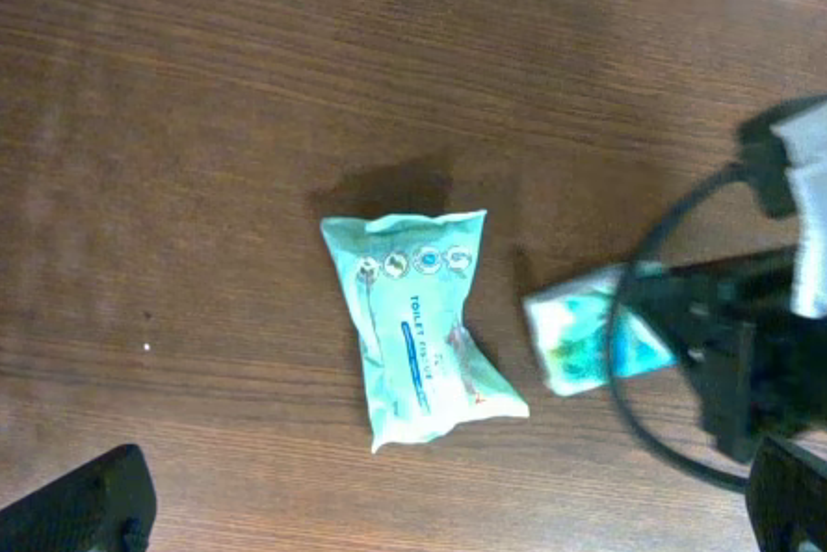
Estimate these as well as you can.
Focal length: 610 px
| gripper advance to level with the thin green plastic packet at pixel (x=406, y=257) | 0.19 meters |
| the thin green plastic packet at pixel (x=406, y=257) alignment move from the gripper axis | left 0.02 meters; down 0.05 meters |
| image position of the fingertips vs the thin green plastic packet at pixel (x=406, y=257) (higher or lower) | lower |
